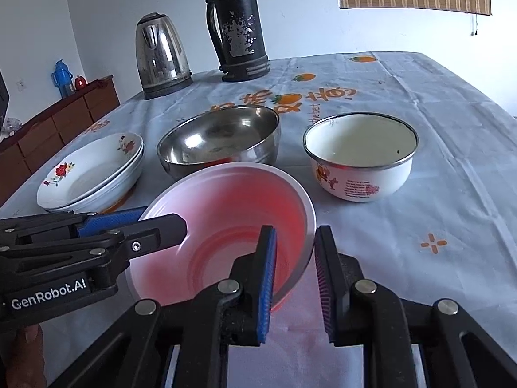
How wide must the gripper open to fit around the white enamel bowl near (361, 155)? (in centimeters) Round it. A grasp on the white enamel bowl near (361, 155) requires a jaw opening of about 8 centimeters.
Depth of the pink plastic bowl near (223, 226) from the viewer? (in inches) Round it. From the lens, the pink plastic bowl near (223, 226) is about 7 inches away.
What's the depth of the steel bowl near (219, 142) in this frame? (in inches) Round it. In camera coordinates, the steel bowl near (219, 142) has a depth of 12 inches.
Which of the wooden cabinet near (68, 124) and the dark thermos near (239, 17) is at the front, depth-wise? For the wooden cabinet near (68, 124) versus the dark thermos near (239, 17), closer to the camera is the dark thermos.
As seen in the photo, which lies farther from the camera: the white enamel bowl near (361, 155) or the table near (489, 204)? Of the white enamel bowl near (361, 155) and the table near (489, 204), the one sitting further away is the white enamel bowl.
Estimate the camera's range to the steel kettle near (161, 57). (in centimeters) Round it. The steel kettle near (161, 57) is at a depth of 67 centimeters.
